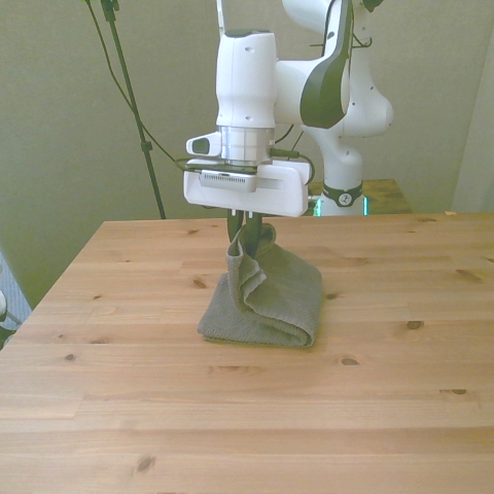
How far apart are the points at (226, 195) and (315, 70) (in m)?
0.225
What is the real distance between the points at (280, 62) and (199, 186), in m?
0.229
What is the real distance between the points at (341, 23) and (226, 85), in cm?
23.2
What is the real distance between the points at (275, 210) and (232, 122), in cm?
14.0
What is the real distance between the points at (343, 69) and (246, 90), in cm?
15.8
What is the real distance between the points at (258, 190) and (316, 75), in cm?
18.6
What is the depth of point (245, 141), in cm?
56.9
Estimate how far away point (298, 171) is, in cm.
59.1
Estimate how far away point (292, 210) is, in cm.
60.1
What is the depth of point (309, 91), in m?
0.588
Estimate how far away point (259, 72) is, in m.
0.544
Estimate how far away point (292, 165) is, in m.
0.589
